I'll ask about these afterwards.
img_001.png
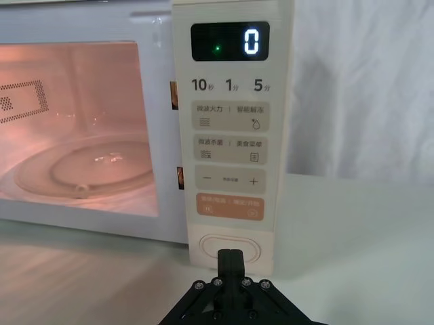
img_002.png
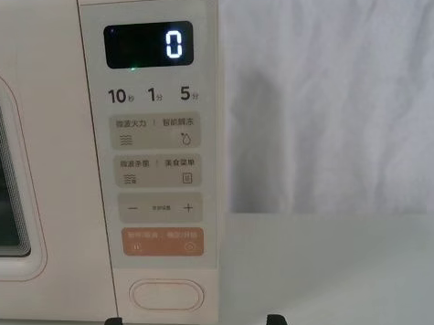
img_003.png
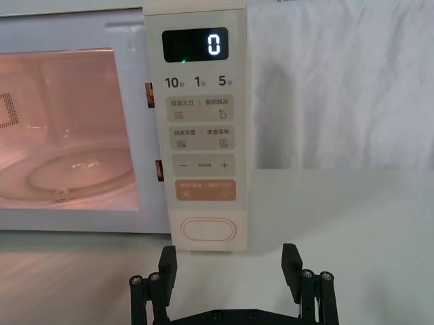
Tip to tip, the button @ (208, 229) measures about 2.2 inches.
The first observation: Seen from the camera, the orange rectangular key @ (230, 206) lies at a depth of 9.1 inches.
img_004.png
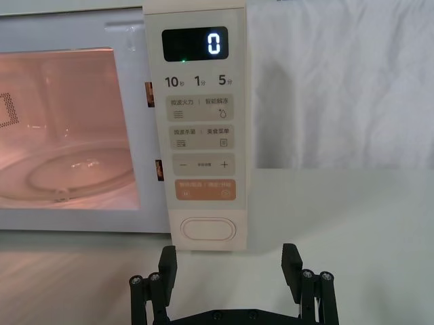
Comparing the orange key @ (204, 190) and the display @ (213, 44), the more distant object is the orange key.
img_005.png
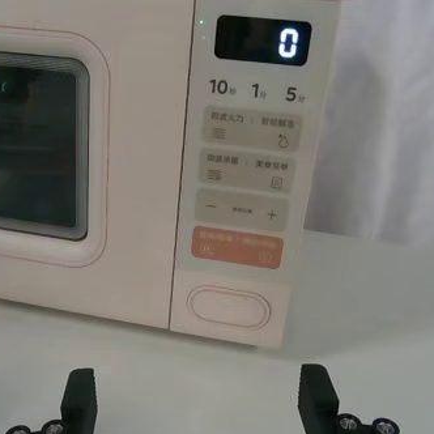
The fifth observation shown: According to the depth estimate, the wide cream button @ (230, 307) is 14.0 inches from the camera.
